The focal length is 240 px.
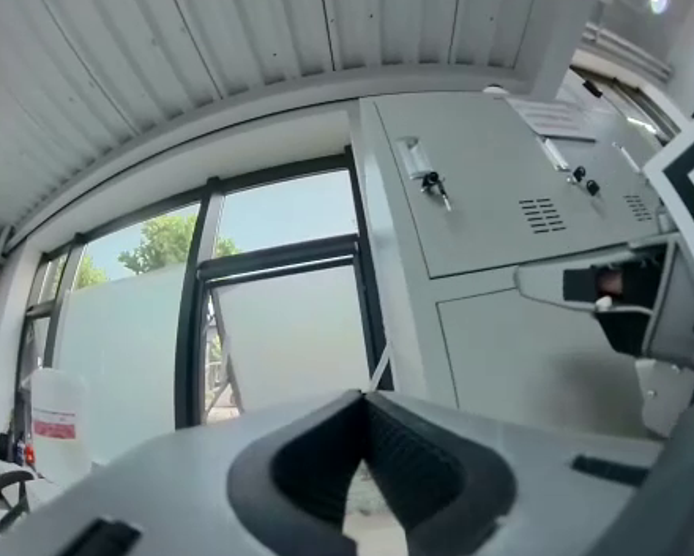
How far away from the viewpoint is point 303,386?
1061mm

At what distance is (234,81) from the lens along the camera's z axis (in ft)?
3.627

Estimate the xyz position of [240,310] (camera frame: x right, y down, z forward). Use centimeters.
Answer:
(-56.0, 17.1, 119.7)

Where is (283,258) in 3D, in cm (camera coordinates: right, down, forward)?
(-30.3, -9.3, 111.0)

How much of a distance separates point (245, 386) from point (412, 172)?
1198mm

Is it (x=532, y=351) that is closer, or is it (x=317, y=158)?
(x=532, y=351)

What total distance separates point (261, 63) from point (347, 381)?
5.815 feet

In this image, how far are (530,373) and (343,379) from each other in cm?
93.2

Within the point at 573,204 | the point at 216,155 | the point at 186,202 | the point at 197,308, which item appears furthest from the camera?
the point at 186,202

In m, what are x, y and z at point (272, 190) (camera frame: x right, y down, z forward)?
(-0.485, -0.559, 1.445)

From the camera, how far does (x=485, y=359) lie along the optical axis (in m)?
0.232

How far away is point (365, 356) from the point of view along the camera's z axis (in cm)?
106.2

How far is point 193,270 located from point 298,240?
58.2 centimetres

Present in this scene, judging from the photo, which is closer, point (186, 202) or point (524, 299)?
point (524, 299)

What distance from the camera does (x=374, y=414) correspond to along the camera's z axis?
0.095 metres

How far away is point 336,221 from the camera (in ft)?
4.242

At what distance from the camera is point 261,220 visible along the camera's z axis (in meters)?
1.371

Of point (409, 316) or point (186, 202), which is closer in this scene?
point (409, 316)

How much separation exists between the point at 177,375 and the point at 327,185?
1.285m

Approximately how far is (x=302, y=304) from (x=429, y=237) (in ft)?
3.107

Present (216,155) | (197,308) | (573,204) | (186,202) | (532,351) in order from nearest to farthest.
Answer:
(532,351), (573,204), (197,308), (216,155), (186,202)

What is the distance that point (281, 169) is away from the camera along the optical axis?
1.430 m

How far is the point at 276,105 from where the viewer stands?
3.719ft
